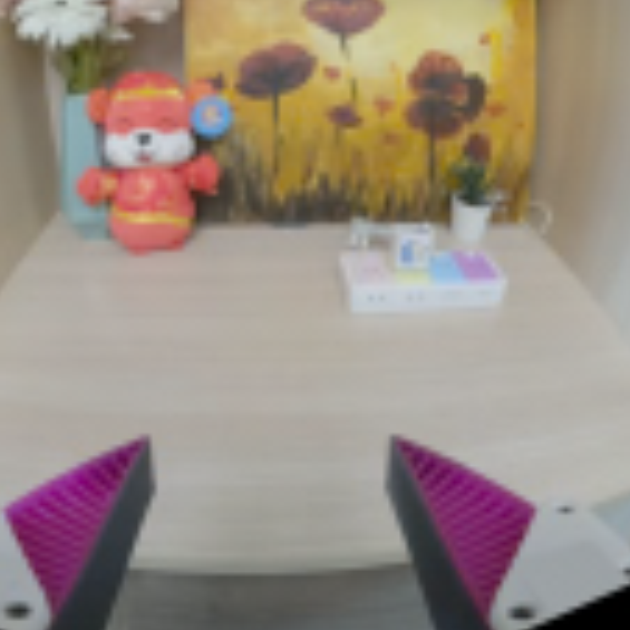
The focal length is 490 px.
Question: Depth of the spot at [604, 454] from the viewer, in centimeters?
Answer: 36.7 centimeters

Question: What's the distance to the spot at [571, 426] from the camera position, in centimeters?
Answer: 39.6 centimeters

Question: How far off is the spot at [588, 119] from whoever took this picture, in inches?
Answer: 20.0 inches

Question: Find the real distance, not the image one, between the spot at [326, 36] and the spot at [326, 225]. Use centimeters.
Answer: 24.5 centimeters

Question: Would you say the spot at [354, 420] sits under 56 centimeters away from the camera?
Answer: yes

